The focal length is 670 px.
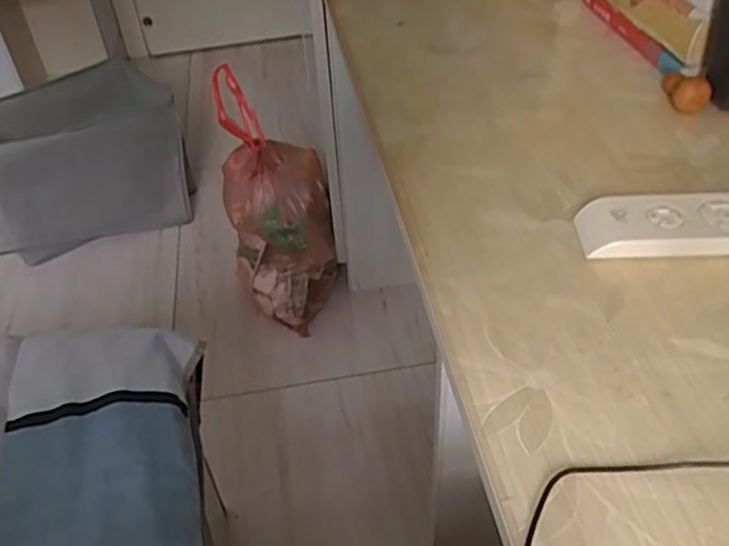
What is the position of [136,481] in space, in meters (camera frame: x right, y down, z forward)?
(-0.197, 0.180, 0.582)

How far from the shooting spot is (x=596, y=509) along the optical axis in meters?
0.320

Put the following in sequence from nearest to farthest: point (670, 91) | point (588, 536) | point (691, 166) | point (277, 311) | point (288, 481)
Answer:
point (588, 536) < point (691, 166) < point (670, 91) < point (288, 481) < point (277, 311)

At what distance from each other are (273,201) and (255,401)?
35.8 cm

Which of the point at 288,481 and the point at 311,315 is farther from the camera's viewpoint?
the point at 311,315

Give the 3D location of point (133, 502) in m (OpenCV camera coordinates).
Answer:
(-0.195, 0.194, 0.569)

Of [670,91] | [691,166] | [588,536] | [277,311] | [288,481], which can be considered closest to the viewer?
[588,536]

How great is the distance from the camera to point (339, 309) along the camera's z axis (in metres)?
1.320

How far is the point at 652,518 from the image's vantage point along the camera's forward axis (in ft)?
1.036

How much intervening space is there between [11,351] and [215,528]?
45.0 centimetres

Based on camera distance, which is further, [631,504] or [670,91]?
[670,91]

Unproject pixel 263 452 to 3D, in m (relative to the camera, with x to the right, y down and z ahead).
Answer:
(-0.178, 0.316, 1.189)

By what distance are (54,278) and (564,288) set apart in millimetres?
1249

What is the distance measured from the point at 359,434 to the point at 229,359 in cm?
30.6

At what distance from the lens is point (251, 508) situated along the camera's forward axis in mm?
1142

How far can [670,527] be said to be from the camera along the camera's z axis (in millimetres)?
312

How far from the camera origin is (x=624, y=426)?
0.354 m

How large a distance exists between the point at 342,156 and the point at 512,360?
3.114 feet

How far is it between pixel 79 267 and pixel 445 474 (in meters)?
1.051

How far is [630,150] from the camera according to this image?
21.15 inches

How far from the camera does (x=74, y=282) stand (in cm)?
142.7

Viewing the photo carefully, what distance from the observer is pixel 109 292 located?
146.8cm
